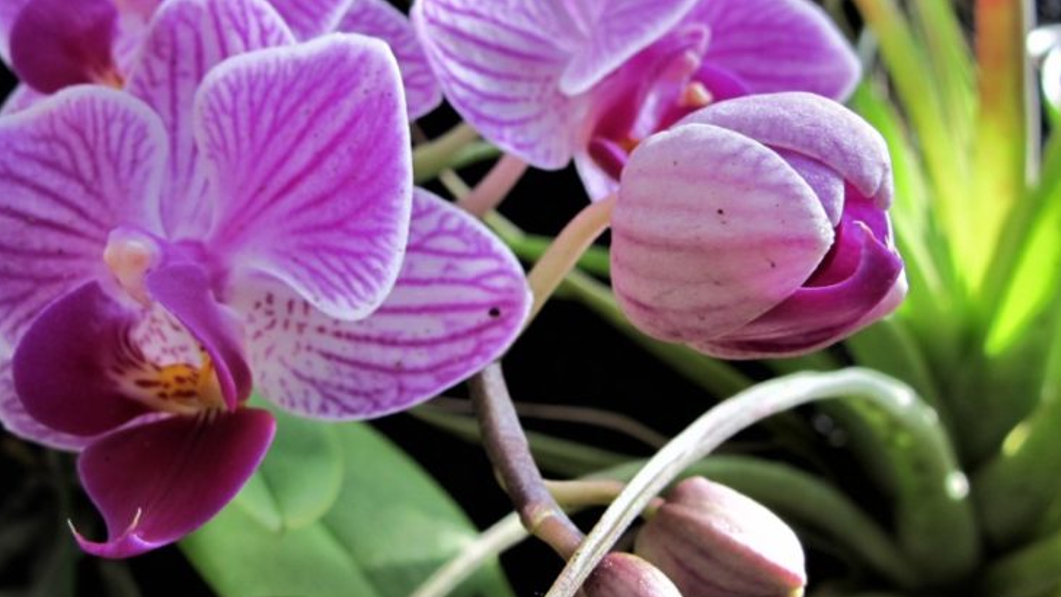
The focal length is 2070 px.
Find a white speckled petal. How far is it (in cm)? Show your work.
Position in the image: (400, 334)
Edges: (258, 385), (520, 271)
Size in pixels = √((520 - 258)² + (385 - 271)²) = 286 px
Actual size ≈ 2.7 cm
Depth = focal length · actual size / size in pixels = 2070 · 2.7 / 286 = 19.5 cm
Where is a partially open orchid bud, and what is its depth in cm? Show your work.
Position in the image: (757, 229)
Edges: (614, 265), (891, 194)
Size in pixels = √((891 - 614)² + (265 - 194)²) = 286 px
Actual size ≈ 2.5 cm
Depth = focal length · actual size / size in pixels = 2070 · 2.5 / 286 = 18.1 cm
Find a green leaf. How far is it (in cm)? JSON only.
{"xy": [363, 596], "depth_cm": 23.5}
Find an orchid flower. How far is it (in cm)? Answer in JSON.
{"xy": [208, 261], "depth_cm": 20.1}
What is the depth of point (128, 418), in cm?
19.6
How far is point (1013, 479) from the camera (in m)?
0.267
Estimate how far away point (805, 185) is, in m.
0.173
